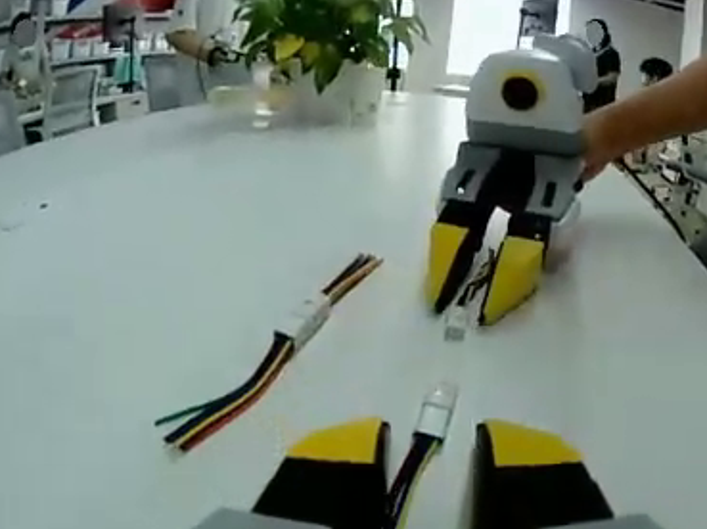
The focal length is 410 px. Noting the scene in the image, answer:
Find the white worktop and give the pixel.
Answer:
(60, 334)

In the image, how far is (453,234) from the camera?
210 millimetres

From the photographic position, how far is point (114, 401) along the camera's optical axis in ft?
0.45

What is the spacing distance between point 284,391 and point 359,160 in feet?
1.25

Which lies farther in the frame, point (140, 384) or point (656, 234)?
point (656, 234)

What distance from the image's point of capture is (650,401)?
12.9cm

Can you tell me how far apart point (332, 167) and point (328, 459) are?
393mm

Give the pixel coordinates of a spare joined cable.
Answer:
[274, 368]

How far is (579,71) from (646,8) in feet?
18.61

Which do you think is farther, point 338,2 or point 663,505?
point 338,2

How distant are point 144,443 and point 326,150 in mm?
471

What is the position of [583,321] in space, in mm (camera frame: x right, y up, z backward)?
(118, -32, -186)

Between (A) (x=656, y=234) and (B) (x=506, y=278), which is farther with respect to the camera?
(A) (x=656, y=234)

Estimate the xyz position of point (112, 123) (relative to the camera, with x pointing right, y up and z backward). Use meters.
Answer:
(-0.668, 0.346, -0.898)

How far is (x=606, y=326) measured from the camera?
0.18m

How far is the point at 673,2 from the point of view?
10.301 ft

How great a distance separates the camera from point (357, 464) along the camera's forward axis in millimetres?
89

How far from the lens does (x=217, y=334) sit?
7.15 inches

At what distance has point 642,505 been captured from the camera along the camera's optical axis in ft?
0.29
